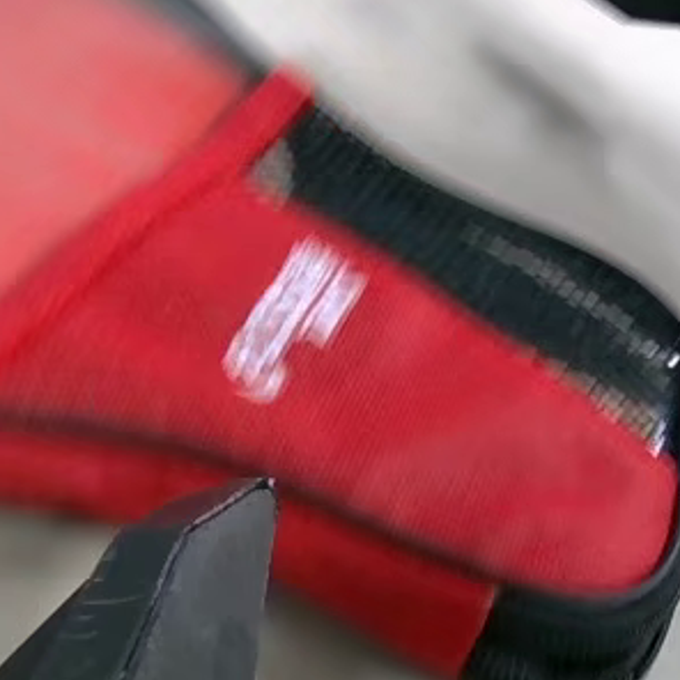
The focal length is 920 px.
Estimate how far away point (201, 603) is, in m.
0.078
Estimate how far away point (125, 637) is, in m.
0.066
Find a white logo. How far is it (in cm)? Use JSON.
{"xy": [315, 286], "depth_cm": 16.8}
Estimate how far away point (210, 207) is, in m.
0.171
